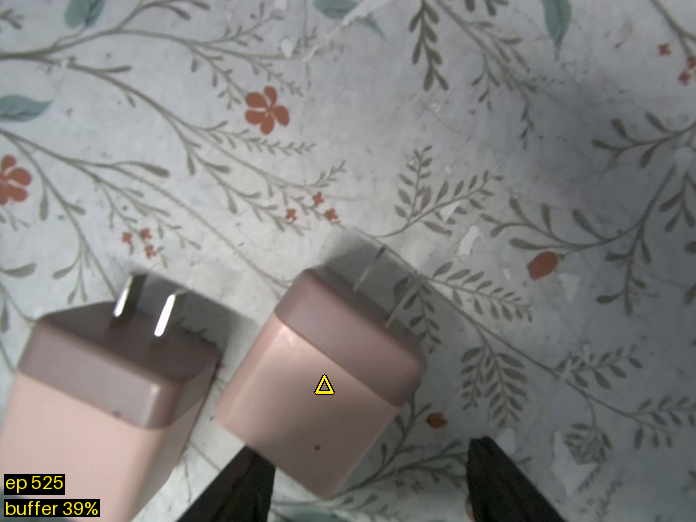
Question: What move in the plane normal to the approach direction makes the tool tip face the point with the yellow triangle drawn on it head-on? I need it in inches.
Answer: 0.6 inches to the left; 1.1 inches up

